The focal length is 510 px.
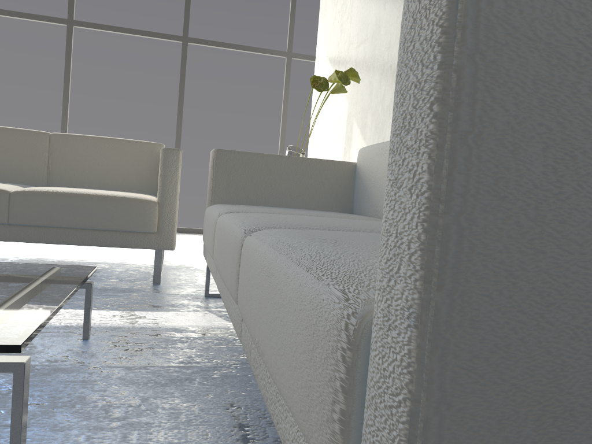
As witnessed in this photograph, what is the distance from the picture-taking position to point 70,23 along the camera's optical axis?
14.3 ft

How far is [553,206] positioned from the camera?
285mm

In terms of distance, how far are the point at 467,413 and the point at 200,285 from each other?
2070mm

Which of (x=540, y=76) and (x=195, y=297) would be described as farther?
(x=195, y=297)

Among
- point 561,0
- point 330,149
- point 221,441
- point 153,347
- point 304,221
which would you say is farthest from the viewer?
point 330,149

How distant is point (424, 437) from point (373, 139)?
2.40 m

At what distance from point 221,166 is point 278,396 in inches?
59.5

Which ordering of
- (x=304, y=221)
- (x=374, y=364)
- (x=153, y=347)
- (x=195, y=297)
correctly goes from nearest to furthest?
(x=374, y=364) < (x=304, y=221) < (x=153, y=347) < (x=195, y=297)

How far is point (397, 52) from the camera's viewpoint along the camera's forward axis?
2.38 m

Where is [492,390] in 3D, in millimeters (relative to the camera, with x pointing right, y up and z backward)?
(109, -94, -285)

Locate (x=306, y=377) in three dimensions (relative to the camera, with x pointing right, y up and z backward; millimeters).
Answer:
(8, -130, -429)

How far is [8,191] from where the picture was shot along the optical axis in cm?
205

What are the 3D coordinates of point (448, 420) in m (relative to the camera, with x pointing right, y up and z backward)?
(0.08, -0.11, -0.28)

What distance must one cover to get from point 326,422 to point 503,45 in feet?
0.92

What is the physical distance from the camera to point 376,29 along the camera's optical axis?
8.72 ft

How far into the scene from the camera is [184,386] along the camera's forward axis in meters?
1.11

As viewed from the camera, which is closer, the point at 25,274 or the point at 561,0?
the point at 561,0

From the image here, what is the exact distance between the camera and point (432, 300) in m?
0.28

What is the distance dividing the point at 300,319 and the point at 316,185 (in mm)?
1665

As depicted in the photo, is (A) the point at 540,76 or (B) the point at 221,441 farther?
(B) the point at 221,441

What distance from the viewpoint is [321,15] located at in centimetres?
375

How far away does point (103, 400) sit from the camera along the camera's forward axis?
1006mm

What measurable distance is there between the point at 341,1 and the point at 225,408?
293cm
